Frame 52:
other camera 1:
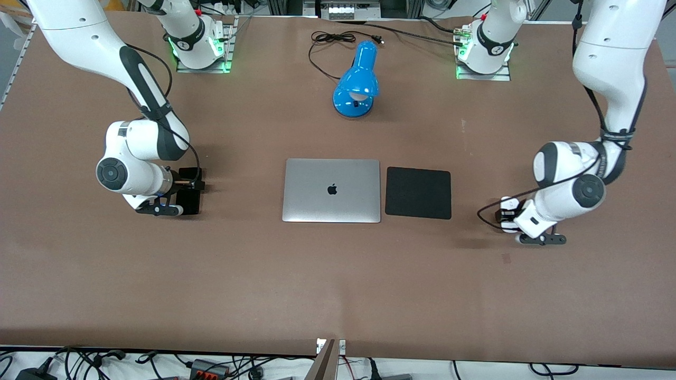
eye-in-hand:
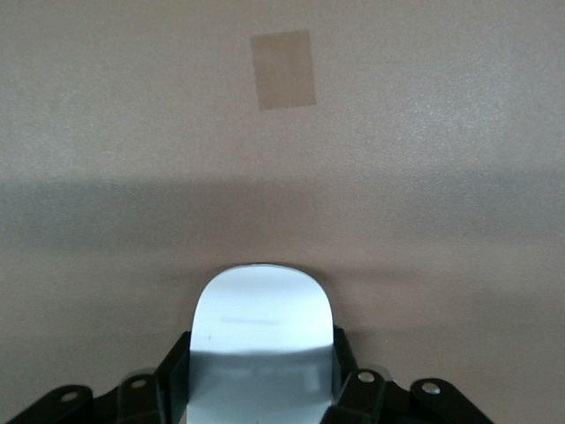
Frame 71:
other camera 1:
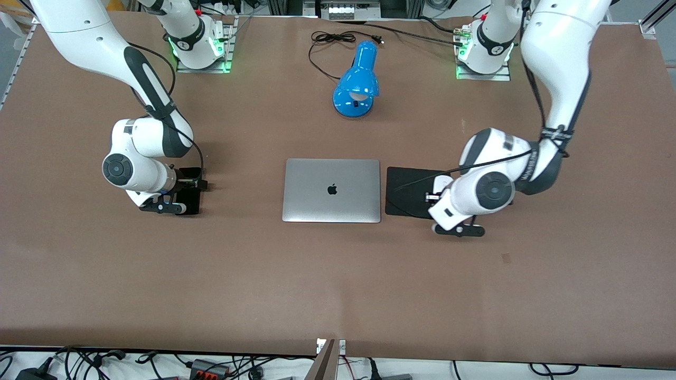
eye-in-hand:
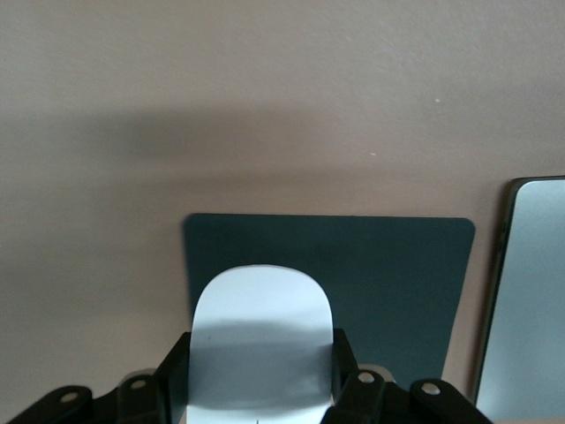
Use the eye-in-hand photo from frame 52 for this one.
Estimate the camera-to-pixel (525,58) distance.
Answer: ~13.9 cm
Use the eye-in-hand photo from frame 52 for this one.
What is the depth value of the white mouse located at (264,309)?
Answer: ~13.5 cm
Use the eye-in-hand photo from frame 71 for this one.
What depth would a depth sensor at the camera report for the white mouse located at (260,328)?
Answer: ~13.6 cm
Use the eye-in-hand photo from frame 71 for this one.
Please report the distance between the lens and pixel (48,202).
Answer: ~23.2 cm
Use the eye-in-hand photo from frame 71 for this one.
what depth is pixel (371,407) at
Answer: ~9.5 cm
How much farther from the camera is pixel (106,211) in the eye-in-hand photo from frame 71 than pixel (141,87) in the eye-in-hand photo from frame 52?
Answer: 9.7 cm
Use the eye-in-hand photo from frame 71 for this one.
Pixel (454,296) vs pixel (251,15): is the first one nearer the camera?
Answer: nope
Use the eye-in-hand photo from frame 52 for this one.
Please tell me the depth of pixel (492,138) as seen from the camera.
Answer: ~14.2 cm
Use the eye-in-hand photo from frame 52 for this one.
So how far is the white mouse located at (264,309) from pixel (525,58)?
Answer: ~14.7 cm
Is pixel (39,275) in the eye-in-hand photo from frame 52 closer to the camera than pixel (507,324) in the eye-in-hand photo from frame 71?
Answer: yep
